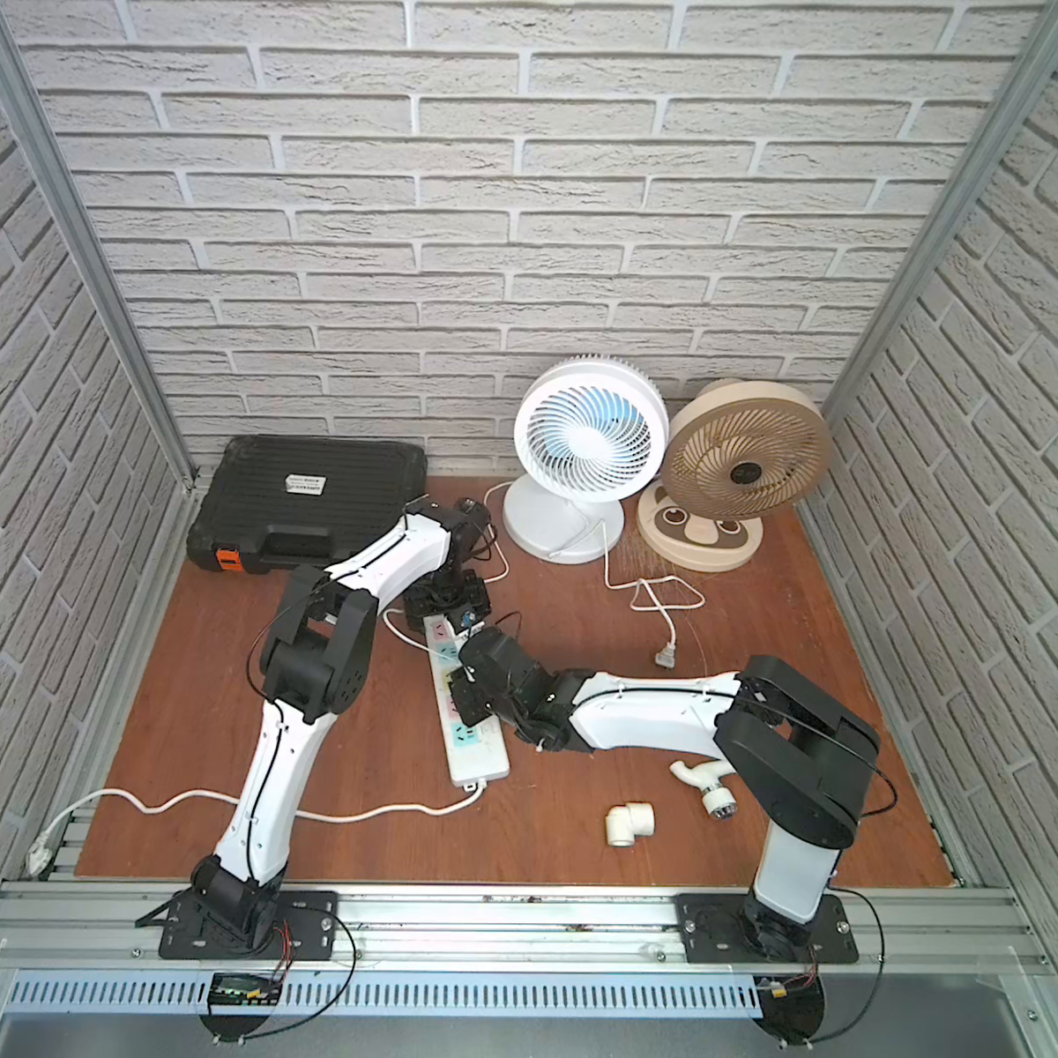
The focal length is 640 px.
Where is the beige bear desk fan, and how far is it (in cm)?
(741, 453), 91.8 cm
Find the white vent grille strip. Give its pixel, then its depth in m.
(305, 995), 0.718 m
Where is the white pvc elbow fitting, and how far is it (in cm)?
(625, 823), 80.9 cm
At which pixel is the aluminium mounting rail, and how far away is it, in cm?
(396, 930), 77.2 cm
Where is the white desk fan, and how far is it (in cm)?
(592, 431), 90.4 cm
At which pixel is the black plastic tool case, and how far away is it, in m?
(271, 504), 1.099 m
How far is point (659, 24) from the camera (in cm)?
72.0
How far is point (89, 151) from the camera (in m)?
0.829
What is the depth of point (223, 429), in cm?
118.3
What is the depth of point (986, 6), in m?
0.712
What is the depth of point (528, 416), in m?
0.928
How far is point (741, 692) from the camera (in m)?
0.521
